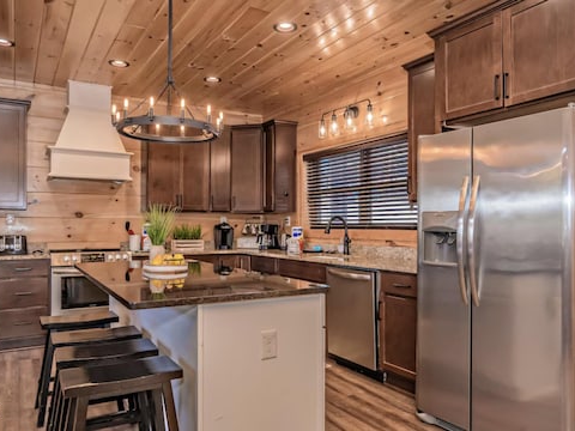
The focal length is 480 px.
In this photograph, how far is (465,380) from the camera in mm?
2569

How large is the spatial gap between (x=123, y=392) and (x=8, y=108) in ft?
12.6

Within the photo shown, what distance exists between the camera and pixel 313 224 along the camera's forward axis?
5311 millimetres

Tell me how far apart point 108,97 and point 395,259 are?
3314 millimetres

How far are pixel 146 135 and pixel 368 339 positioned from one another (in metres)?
2.13

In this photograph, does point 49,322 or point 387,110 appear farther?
point 387,110

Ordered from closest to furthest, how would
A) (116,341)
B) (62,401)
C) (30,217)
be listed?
1. (62,401)
2. (116,341)
3. (30,217)

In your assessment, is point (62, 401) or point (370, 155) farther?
point (370, 155)

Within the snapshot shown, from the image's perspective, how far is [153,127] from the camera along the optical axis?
132 inches

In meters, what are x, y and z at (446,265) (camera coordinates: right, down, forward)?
(0.89, 0.28, 2.67)

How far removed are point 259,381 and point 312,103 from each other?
3.77m

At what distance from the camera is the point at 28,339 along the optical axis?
434cm

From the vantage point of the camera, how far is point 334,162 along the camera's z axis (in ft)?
16.4

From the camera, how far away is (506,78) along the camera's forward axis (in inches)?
103

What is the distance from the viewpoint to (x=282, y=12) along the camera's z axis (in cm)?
312

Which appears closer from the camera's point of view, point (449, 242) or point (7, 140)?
point (449, 242)

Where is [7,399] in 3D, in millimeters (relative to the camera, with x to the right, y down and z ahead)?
(-1818, 1196, 3125)

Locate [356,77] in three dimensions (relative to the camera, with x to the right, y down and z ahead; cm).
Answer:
(64, -128, 443)

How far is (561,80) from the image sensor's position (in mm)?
2358

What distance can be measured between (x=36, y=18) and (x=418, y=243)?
2.96 metres

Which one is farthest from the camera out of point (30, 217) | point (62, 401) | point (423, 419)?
point (30, 217)

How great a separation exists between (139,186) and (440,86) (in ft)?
11.8

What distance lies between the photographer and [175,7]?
3.07 metres
